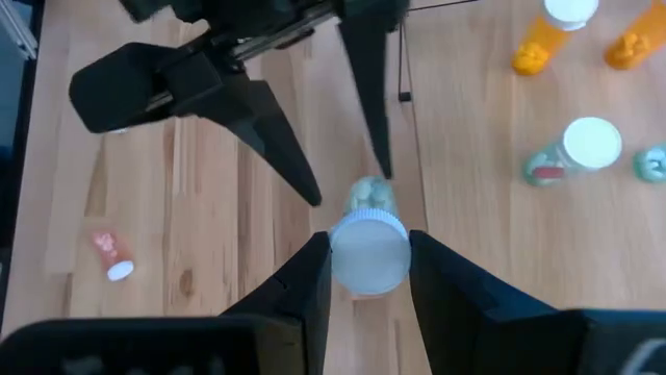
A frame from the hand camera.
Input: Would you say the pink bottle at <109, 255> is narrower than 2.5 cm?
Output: No
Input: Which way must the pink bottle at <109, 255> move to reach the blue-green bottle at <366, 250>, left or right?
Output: right
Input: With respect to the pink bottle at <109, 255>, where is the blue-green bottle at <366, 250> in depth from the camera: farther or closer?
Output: closer
